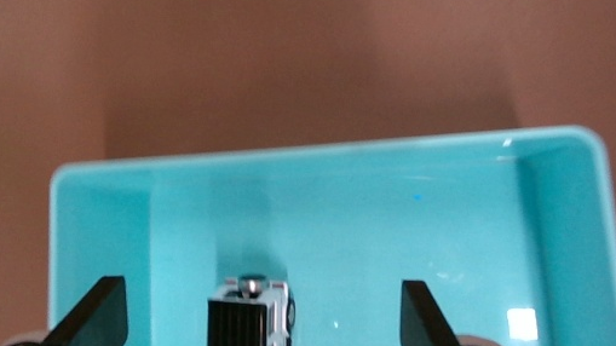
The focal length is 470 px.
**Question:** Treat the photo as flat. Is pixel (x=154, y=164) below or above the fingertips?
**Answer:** above

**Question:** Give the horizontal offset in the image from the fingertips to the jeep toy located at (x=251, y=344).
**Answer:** left by 2 cm

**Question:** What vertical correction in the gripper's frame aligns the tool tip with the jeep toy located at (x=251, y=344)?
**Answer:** down by 10 cm

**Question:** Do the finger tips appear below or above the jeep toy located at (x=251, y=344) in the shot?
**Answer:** above

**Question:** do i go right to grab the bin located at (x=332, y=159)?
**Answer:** yes

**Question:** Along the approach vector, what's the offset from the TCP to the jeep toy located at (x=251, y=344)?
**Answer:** about 13 cm

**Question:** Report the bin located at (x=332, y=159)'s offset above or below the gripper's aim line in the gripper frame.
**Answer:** up by 2 cm

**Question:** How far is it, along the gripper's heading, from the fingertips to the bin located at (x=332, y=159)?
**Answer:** about 13 cm

